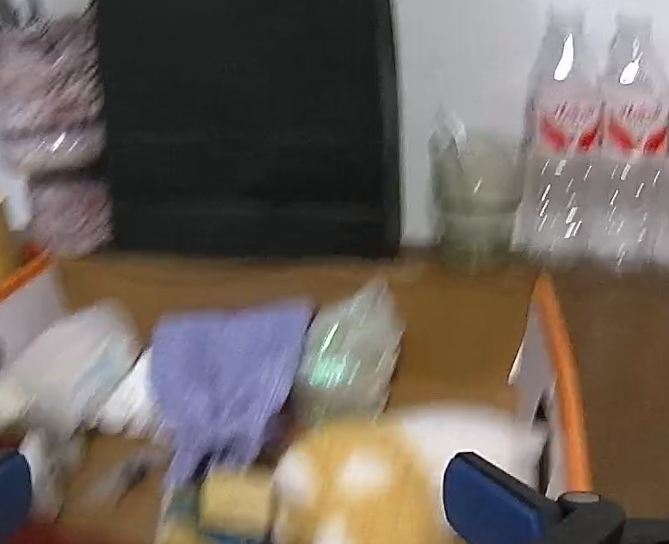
Query: Guess how far pixel (35, 251) is from the lens. Report lengths in millimetres.
Result: ~619 millimeters
Query: How far apart are pixel (135, 377) and pixel (35, 251) in real space, point to point, in millimetres?
Result: ~342 millimeters
Query: What's the range from the camera to pixel (135, 377), in millimetres?
Result: ~352 millimeters
Query: Which would the camera see as farther away: pixel (374, 543) or pixel (60, 451)?
Result: pixel (60, 451)
Query: what is distance of pixel (560, 60) to the camera
Report lengths in millimetres.
Result: ~502 millimeters
Query: Quick check: how far is pixel (662, 25) from pixel (345, 238), in millimetres?
Result: ~353 millimeters
